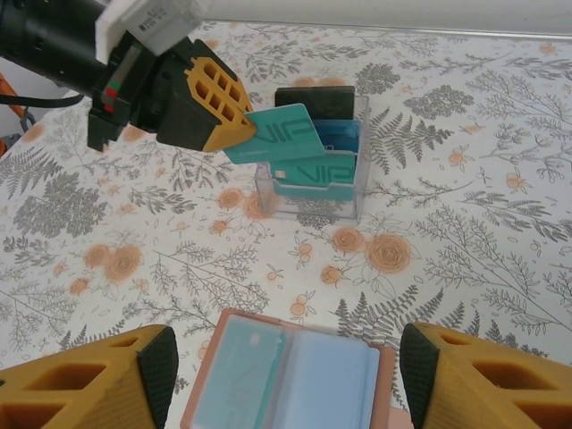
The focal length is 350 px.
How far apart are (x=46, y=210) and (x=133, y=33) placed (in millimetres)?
398

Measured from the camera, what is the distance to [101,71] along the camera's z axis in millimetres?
210

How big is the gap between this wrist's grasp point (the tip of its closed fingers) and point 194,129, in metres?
0.182

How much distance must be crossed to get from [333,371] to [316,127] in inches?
8.80

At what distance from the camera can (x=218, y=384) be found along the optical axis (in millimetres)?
297

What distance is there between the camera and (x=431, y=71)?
17.35 inches

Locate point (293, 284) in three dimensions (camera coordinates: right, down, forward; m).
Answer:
(0.006, 0.068, 0.337)

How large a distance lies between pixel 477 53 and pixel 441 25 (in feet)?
0.379

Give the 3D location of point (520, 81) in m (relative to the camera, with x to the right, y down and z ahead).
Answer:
(0.266, -0.150, 0.397)

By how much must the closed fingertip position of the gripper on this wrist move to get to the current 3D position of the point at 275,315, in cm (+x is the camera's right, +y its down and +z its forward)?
(-1.1, 6.0, 23.2)

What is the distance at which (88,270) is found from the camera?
0.408m

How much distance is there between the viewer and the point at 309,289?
331 millimetres

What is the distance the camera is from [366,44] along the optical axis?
500 millimetres

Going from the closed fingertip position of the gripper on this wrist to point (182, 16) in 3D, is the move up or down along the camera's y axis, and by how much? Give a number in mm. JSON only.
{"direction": "up", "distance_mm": 133}

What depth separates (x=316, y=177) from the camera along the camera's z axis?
358 mm

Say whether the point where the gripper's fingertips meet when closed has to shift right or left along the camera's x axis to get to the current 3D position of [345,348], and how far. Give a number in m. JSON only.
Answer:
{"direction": "right", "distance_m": 0.046}

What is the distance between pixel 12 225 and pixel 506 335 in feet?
1.957

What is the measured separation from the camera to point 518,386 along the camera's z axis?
0.229ft

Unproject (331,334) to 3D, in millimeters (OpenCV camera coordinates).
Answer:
(37, 101, 292)

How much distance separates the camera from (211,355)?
0.316 metres

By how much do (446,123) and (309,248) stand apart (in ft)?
0.688

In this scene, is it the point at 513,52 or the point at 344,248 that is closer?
the point at 344,248

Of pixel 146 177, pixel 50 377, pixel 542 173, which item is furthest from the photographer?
pixel 146 177

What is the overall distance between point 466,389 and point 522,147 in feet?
1.213

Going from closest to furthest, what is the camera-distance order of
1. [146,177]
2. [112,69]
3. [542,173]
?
[112,69]
[542,173]
[146,177]

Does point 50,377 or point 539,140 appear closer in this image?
point 50,377

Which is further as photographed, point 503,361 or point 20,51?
point 20,51
